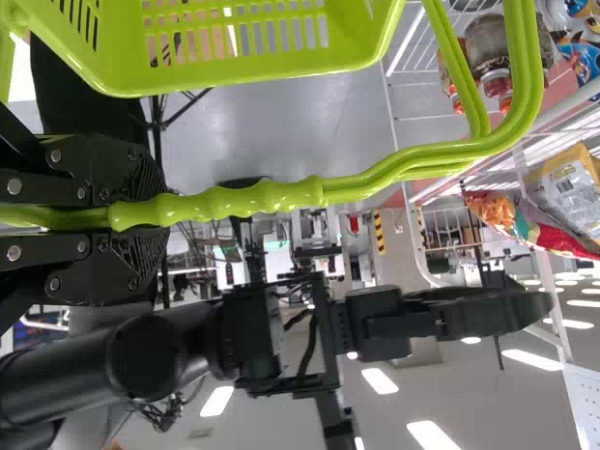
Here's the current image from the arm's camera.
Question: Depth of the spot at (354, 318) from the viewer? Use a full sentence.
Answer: Along the camera's viewing axis, the spot at (354, 318) is 326 mm out.

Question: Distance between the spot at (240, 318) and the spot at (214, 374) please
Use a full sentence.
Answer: The distance separating the spot at (240, 318) and the spot at (214, 374) is roughly 61 mm.

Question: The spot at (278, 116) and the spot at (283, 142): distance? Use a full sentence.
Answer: The segment joining the spot at (278, 116) and the spot at (283, 142) has a length of 483 mm.

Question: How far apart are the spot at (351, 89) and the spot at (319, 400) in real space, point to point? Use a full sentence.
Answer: The distance separating the spot at (351, 89) and the spot at (319, 400) is roughly 2189 mm.

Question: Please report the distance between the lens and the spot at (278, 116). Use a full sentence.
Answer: Looking through the camera, the spot at (278, 116) is about 2517 mm away.

